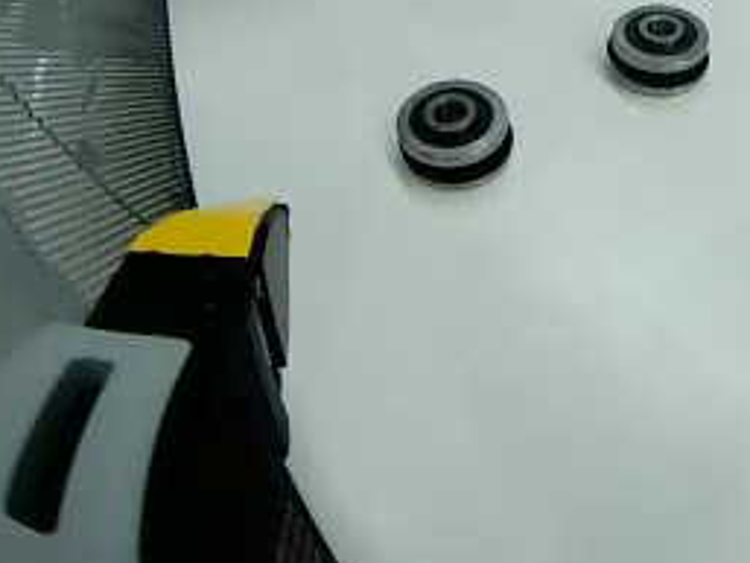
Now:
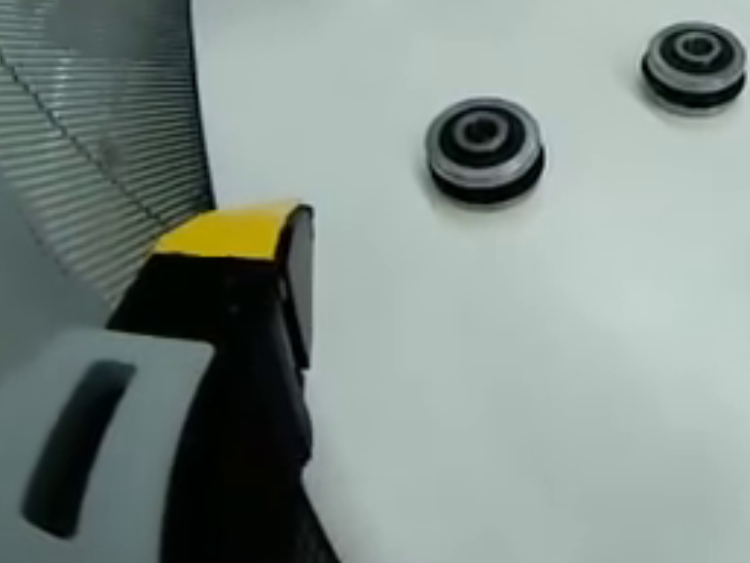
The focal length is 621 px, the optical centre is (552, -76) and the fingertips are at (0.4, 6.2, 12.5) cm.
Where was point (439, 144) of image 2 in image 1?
[409, 125]
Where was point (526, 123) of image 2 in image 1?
[494, 104]
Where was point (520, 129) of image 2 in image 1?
[488, 110]
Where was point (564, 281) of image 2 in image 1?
[537, 261]
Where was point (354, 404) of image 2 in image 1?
[332, 394]
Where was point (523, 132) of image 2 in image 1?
[491, 113]
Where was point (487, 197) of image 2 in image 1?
[457, 176]
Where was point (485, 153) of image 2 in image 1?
[454, 133]
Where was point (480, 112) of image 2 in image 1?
[449, 93]
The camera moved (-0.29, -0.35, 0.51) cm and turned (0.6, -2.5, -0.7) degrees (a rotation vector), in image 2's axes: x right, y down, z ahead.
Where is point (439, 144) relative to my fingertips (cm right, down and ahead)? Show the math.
Match in image 1: (409, 125)
Lens distortion: small
With the camera's turn undone = (409, 125) rotated by (-0.6, 2.5, 0.7) degrees = (434, 129)
Shift in y = 129 - 144 = -15 px
Pixels from centre = 129 - (-76) = 205 px
Depth = (focal length · move down - pixels from centre · move ahead) / shift = (621 · (-0.35) - 205 · 0.51) / (-15) = (-217.35 - 104.55) / (-15) = -321.9 / (-15) = 21.5 cm
Right of the camera ≈ -4.2 cm
Down from the camera ≈ 8.1 cm
Offset = (right, down, depth) - fingertips = (-4.2, 8.1, 21.5) - (0.4, 6.2, 12.5) = (-4.6, 1.9, 9.0) cm
Between the fingers? no
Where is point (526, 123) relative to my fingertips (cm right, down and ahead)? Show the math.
Match in image 1: (494, 104)
Lens distortion: too large to triangulate
Estimated depth ≈ 21.7 cm
Right of the camera ≈ -0.9 cm
Down from the camera ≈ 7.2 cm
Offset = (right, down, depth) - fingertips = (-0.9, 7.2, 21.7) - (0.4, 6.2, 12.5) = (-1.3, 1.0, 9.2) cm
Between the fingers? no
